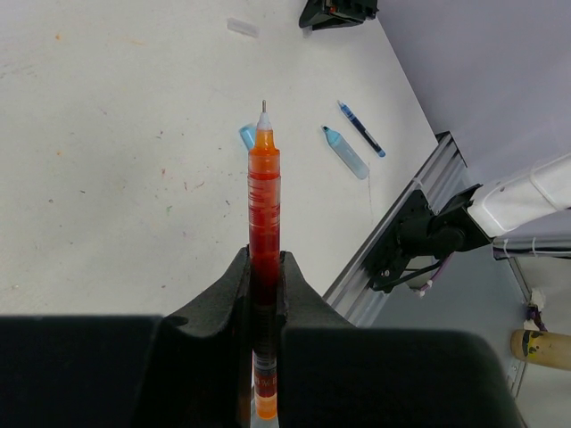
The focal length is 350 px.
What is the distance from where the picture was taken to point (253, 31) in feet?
1.478

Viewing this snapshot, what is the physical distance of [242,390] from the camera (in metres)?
0.070

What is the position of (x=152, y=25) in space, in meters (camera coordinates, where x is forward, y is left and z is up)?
(0.371, 0.142, 0.205)

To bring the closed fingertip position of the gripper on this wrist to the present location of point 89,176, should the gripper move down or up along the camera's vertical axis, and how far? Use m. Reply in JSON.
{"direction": "up", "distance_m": 0.055}

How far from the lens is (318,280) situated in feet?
1.551

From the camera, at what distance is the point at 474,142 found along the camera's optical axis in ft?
2.325

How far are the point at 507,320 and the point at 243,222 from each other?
71.8 centimetres

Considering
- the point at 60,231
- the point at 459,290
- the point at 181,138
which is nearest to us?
the point at 60,231

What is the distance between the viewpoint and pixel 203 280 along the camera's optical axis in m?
0.375

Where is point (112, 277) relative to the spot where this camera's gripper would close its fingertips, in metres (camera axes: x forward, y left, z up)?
(0.173, 0.153, -0.039)

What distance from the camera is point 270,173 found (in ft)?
0.327

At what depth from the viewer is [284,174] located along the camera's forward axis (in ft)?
1.493

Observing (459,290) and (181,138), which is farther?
(459,290)

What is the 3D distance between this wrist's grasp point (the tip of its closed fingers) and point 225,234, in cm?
25.5

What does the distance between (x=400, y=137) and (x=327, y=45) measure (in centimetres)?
20.5

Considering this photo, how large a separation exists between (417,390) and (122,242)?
34.3 centimetres

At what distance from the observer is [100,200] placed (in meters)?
0.323

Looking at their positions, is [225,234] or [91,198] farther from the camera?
[225,234]

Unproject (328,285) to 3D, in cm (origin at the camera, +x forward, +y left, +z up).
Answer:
(48.2, -6.1, -9.6)

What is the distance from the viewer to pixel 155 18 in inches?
14.72

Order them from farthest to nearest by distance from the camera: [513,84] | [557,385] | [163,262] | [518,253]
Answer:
1. [557,385]
2. [518,253]
3. [513,84]
4. [163,262]

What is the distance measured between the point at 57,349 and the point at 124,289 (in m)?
0.326

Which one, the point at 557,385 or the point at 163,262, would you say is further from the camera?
the point at 557,385

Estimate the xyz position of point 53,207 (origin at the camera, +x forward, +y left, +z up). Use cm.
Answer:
(30.1, 20.0, 0.8)

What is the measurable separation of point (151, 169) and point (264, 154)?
0.950 ft

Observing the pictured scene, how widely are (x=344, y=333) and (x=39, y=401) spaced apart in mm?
28

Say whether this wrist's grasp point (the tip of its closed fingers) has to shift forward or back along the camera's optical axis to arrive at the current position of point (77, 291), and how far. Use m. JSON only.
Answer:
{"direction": "forward", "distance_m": 0.155}
